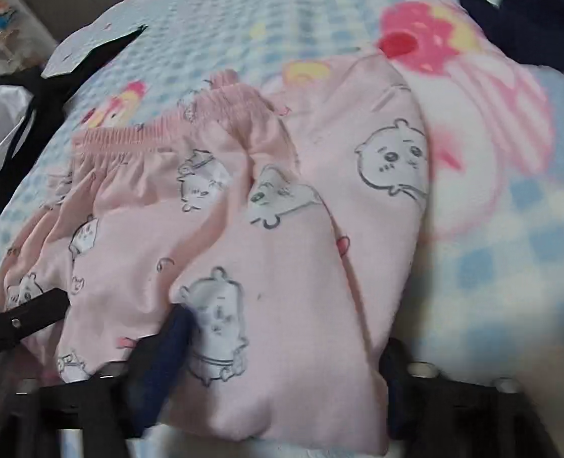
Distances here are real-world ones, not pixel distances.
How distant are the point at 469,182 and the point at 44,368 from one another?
9.53 inches

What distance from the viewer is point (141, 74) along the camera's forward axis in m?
0.330

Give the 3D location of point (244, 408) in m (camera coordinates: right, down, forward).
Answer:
(-0.011, 0.054, 0.082)

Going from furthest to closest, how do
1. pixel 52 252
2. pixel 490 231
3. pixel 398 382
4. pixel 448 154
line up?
pixel 52 252
pixel 448 154
pixel 490 231
pixel 398 382

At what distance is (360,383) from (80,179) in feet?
0.686

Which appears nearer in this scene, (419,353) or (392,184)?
(419,353)

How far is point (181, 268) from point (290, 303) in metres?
0.057

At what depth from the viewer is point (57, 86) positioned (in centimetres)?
39.8

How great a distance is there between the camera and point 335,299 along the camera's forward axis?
0.302 ft

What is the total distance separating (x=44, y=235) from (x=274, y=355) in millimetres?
192

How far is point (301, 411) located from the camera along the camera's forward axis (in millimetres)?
77

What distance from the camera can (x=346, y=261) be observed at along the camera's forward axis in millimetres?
102

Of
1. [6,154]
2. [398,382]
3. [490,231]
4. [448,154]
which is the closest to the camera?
[398,382]

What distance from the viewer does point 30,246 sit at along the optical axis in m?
0.170

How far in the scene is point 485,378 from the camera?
0.068 metres

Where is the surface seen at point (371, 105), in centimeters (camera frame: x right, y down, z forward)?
(4.3, -5.9, 13.6)

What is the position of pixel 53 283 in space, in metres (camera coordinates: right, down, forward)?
(-0.141, 0.034, 0.154)

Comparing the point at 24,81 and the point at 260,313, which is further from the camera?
the point at 24,81

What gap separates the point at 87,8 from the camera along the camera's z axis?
5.846 feet

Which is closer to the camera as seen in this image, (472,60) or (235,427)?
(235,427)

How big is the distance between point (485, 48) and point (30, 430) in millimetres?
265

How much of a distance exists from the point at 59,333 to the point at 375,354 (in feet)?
0.556

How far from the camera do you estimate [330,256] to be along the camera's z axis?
0.330 ft
